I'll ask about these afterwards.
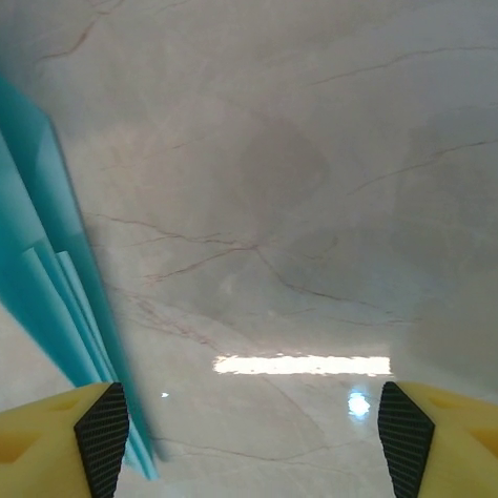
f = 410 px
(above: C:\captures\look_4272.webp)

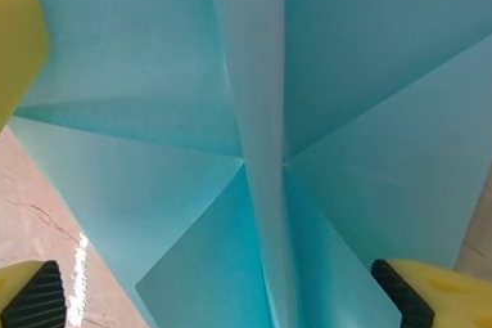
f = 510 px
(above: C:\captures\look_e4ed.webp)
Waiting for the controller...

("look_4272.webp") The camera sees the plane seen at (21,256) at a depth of 14.5 centimeters.
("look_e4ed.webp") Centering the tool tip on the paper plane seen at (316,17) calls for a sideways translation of 2.0 centimeters to the right.
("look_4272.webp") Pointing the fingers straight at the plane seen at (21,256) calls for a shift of 8.1 centimeters to the left and 0.6 centimeters up.
